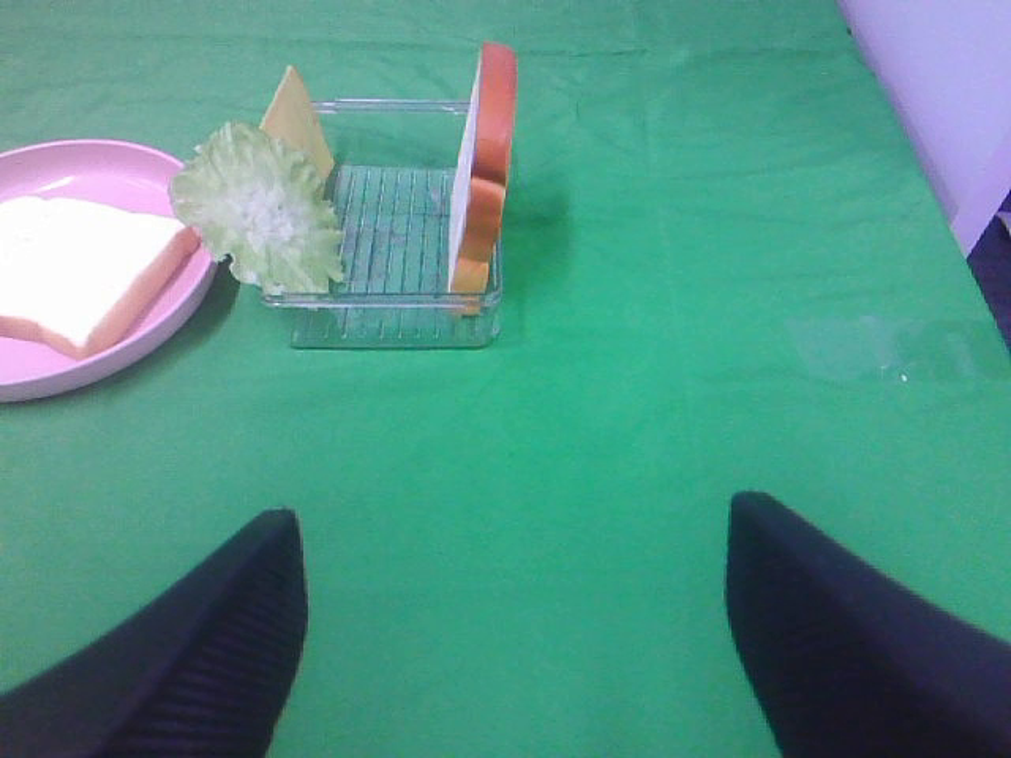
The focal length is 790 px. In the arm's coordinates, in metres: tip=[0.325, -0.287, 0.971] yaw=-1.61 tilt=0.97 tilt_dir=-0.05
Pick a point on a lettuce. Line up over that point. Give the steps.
Lettuce: pixel (250, 190)
Going straight down, the gripper lands: below the image
Offset right in the image: about -0.133 m
Offset up in the image: about 0.287 m
Image right, in the arm's axes = (cos(yaw), sin(yaw)) = (cos(-1.61), sin(-1.61)) = (-0.039, -0.999)
Image up, in the arm's axes = (-sin(yaw), cos(yaw)) = (0.999, -0.039)
Move = offset right * image right + offset up * image up = -0.133 * (-0.039, -0.999) + 0.287 * (0.999, -0.039) = (0.292, 0.122) m
Goal = tip + move = (0.325, -0.287) + (0.292, 0.122) = (0.617, -0.165) m
Distance to move = sqrt(0.292^2 + 0.122^2) = 0.316 m
Already lined up (within 0.02 m)? 0.316 >= 0.02, so no
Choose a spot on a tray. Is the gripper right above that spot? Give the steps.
Tray: pixel (395, 300)
Going straight down, the gripper lands: below the image
Offset right in the image: about -0.050 m
Offset up in the image: about 0.229 m
Image right, in the arm's axes = (cos(yaw), sin(yaw)) = (cos(-1.61), sin(-1.61)) = (-0.039, -0.999)
Image up, in the arm's axes = (-sin(yaw), cos(yaw)) = (0.999, -0.039)
Move = offset right * image right + offset up * image up = -0.050 * (-0.039, -0.999) + 0.229 * (0.999, -0.039) = (0.231, 0.041) m
Goal = tip + move = (0.325, -0.287) + (0.231, 0.041) = (0.556, -0.246) m
Distance to move = sqrt(0.231^2 + 0.041^2) = 0.235 m
Lined up (within 0.02 m)? 0.235 >= 0.02, so no
